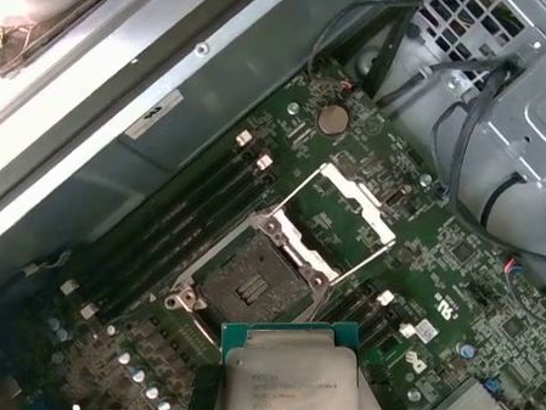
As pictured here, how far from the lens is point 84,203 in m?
0.26

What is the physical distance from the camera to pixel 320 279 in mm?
311

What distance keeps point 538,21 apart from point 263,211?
0.19 meters

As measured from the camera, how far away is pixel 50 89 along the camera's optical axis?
13.88 inches

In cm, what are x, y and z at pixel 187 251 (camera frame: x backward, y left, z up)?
(-32.0, 5.7, -3.1)

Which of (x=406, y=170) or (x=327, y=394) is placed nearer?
(x=327, y=394)

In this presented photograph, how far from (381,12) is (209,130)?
154 mm

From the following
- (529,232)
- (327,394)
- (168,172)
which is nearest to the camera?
(327,394)

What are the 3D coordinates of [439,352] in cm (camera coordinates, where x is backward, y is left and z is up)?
(-31.8, -10.9, -9.6)

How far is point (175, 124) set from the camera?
248mm

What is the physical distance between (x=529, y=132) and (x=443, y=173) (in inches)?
3.73

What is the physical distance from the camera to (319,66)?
32.4 cm

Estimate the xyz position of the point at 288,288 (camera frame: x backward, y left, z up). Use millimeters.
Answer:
(-316, -10, -55)

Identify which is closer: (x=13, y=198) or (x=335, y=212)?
(x=13, y=198)

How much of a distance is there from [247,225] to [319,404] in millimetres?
176

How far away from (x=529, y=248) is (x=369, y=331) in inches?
5.04

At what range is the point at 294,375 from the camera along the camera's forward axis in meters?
0.16

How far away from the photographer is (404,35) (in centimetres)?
33.5

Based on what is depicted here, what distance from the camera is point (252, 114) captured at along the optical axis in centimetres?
32.7

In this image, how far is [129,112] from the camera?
0.579ft

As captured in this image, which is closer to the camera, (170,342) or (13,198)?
(13,198)

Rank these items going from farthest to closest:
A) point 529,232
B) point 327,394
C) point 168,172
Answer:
point 529,232 > point 168,172 > point 327,394

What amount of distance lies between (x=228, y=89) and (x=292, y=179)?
0.09 m
